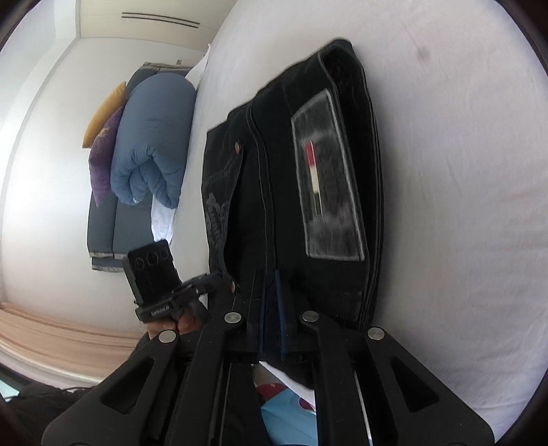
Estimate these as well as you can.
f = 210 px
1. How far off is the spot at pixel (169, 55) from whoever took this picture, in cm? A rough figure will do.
About 185 centimeters.
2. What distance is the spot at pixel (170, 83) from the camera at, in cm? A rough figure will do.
About 85 centimeters.
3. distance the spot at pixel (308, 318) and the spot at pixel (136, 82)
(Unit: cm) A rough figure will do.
About 233 centimeters.
